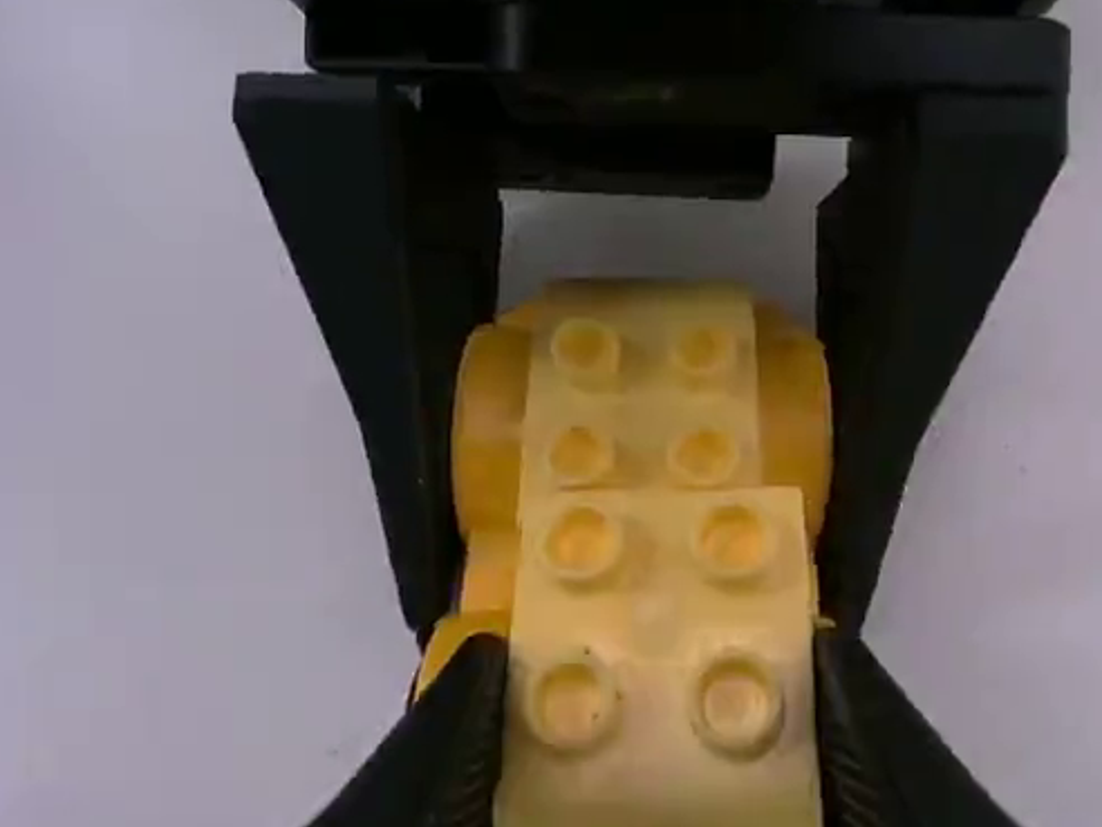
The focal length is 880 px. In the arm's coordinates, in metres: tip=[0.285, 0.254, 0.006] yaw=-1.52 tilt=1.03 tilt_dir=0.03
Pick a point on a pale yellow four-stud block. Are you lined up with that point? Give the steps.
Pale yellow four-stud block: at (659, 823)
Spot straight below the gripper: (672, 682)
Offset right in the image ~ -0.001 m
Offset up in the image ~ -0.015 m
Image right, in the arm's axes = (cos(yaw), sin(yaw)) = (cos(-1.52), sin(-1.52)) = (0.051, -0.999)
Image up, in the arm's axes = (-sin(yaw), cos(yaw)) = (0.999, 0.051)
Move = offset right * image right + offset up * image up = -0.001 * (0.051, -0.999) + (-0.015) * (0.999, 0.051) = (-0.015, 0.000) m
New position = tip + move = (0.285, 0.254) + (-0.015, 0.000) = (0.270, 0.254) m
Length of the move = sqrt((-0.015)**2 + 0.000**2) = 0.015 m
Lined up (within 0.02 m)? 0.015 < 0.02, so yes
